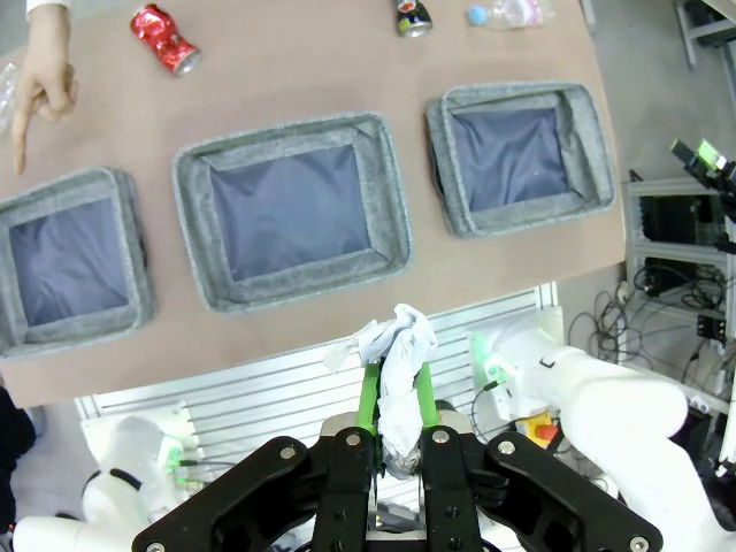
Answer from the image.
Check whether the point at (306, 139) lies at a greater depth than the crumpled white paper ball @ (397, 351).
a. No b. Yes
b
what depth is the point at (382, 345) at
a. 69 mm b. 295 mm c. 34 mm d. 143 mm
d
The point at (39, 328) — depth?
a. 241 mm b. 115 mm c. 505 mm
c
